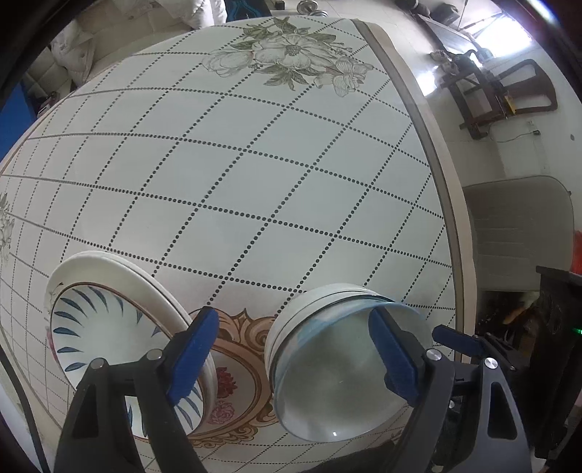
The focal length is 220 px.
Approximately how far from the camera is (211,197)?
0.179 meters

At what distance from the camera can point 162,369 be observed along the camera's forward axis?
0.218 ft

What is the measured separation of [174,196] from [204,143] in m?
0.054

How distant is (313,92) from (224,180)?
129 millimetres

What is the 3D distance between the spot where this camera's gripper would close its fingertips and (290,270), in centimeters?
6.8

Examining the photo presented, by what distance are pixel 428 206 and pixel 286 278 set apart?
185 millimetres

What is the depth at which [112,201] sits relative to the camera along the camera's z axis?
15.7cm

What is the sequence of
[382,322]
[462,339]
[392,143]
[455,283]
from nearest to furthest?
[382,322] → [462,339] → [392,143] → [455,283]

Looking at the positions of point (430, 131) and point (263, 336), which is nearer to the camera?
point (263, 336)

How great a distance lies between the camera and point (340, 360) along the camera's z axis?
17.0cm

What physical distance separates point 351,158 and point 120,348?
0.953 ft

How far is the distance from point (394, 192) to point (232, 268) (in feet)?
0.585

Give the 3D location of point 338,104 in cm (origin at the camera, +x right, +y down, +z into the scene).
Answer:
(4.8, -14.9, 19.5)

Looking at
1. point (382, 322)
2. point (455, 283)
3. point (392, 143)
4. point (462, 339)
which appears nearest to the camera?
point (382, 322)

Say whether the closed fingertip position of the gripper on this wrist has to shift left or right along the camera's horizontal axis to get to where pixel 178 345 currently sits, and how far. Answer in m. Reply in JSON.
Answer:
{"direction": "left", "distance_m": 0.048}

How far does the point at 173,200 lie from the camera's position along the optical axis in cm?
17.1

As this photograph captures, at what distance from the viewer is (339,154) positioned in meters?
0.198

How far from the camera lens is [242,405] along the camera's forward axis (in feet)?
0.647

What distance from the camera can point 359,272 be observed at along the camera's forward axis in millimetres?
211

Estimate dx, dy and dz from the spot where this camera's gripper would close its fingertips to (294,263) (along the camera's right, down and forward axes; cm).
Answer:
(0.2, -2.1, 6.7)

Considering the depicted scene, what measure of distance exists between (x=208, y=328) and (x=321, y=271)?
0.123 metres

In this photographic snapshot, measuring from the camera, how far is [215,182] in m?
0.178

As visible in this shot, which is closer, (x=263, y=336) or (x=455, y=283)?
(x=263, y=336)

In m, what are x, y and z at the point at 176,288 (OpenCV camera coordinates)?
(-0.102, 0.036, 0.177)

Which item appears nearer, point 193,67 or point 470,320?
point 193,67

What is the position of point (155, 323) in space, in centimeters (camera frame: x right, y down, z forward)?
(-9.7, 5.3, 13.1)

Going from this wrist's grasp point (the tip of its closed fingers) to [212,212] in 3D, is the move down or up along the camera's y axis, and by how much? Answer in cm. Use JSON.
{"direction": "up", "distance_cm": 6.5}
